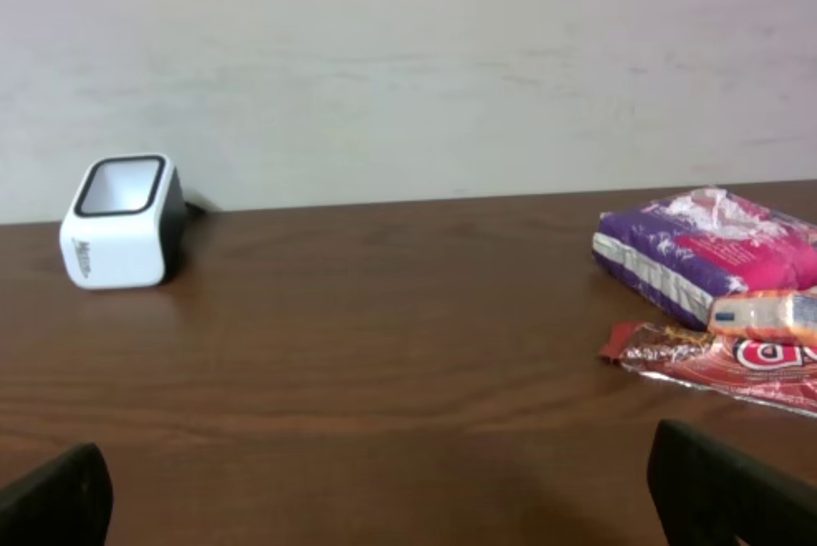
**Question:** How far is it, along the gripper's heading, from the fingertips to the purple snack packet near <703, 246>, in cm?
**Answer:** 28.6 centimeters in the pointing direction.

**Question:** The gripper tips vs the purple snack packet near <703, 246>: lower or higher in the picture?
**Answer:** In the picture, the gripper tips appear lower than the purple snack packet near <703, 246>.

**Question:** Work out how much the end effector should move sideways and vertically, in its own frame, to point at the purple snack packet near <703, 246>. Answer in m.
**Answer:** Shift 0.238 meters to the right and 0.061 meters down.

